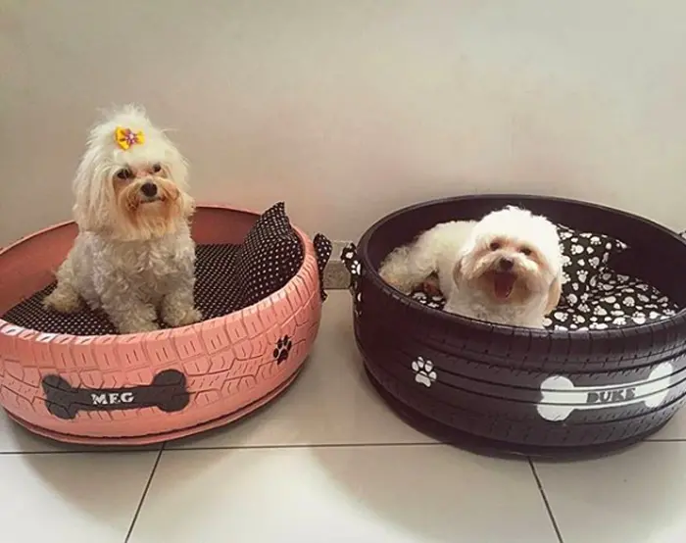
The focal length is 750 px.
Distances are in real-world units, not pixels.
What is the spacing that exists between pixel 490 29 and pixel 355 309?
88 cm

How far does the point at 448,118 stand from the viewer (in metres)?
2.21

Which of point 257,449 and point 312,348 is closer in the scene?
point 257,449

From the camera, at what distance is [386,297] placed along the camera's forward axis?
1.71m

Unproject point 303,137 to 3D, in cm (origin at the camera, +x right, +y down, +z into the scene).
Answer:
(-12, -40, 223)

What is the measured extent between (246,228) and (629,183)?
47.4 inches

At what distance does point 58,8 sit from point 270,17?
23.2 inches

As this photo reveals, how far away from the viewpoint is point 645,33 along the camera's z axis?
2111 mm

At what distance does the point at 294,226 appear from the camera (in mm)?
2139

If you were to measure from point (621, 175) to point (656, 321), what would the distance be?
2.92ft

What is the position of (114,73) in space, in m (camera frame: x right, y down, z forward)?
(-0.66, -0.57, 2.14)

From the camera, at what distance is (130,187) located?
1.77 meters

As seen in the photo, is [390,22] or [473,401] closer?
[473,401]

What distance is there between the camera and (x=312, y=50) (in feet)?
6.95

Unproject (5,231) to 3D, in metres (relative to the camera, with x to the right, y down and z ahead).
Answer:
(-1.08, -0.13, 2.38)

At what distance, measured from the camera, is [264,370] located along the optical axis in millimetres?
1746

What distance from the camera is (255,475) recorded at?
1.64 m

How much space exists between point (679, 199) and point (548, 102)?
1.80 feet

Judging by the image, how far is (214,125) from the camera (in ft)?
7.29

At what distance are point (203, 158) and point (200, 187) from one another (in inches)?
4.2
